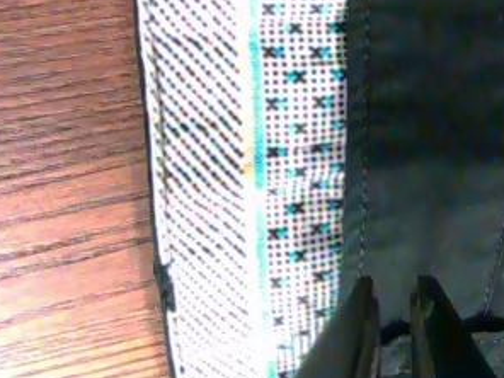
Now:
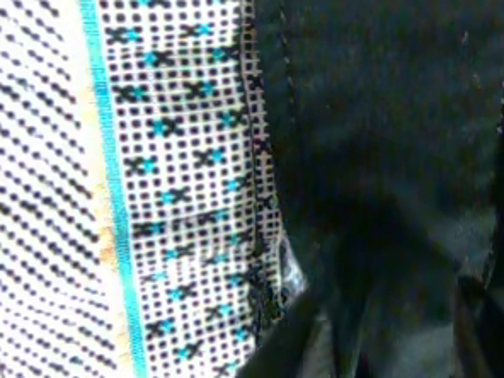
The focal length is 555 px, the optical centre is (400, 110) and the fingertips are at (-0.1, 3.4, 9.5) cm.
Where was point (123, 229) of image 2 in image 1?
[260, 150]
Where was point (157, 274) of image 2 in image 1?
[279, 189]
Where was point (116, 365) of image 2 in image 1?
[245, 255]
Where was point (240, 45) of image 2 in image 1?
[348, 21]
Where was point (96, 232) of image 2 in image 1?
[242, 150]
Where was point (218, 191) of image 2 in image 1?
[327, 128]
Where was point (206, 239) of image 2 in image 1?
[316, 164]
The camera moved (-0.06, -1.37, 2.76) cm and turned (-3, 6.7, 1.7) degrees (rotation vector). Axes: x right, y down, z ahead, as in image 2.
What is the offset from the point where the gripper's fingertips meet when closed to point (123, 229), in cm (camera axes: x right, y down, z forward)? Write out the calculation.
Match in image 1: (260, 150)
Lens distortion: small
With the camera's turn undone = (260, 150) rotated by (3, -6.7, -1.7) degrees = (190, 127)
Disparity in y = 127 - 229 = -102 px
Pixels from centre = 127 - 110 = 17 px
Depth = (focal length * move down - pixels from centre * move ahead) / disparity = (555 * (-1.37) - 17 * 2.76) / (-102) = (-760.35 - 46.92) / (-102) = -807.27 / (-102) = 7.9 cm
Right of the camera = (x - centre x) * depth / focal length = (123 - 400) * 7.9 / 555 = -3.9 cm
Down from the camera = (y - centre y) * depth / focal length = (229 - 110) * 7.9 / 555 = 1.7 cm
Offset = (right, down, depth) - fingertips = (-3.9, 1.7, 7.9) - (-0.1, 3.4, 9.5) = (-3.8, -1.7, -1.6) cm
Between the fingers? no
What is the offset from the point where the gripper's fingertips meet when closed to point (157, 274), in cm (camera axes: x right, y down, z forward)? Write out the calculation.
Match in image 1: (279, 189)
Lens distortion: small
With the camera's turn undone = (279, 189) rotated by (3, -6.7, -1.7) degrees = (212, 166)
Disparity in y = 166 - 274 = -108 px
Pixels from centre = 166 - 110 = 56 px
Depth = (focal length * move down - pixels from centre * move ahead) / disparity = (555 * (-1.37) - 56 * 2.76) / (-108) = (-760.35 - 154.56) / (-108) = -914.91 / (-108) = 8.5 cm
Right of the camera = (x - centre x) * depth / focal length = (157 - 400) * 8.5 / 555 = -3.7 cm
Down from the camera = (y - centre y) * depth / focal length = (274 - 110) * 8.5 / 555 = 2.5 cm
Offset = (right, down, depth) - fingertips = (-3.7, 2.5, 8.5) - (-0.1, 3.4, 9.5) = (-3.6, -0.9, -1.0) cm
Between the fingers? maybe
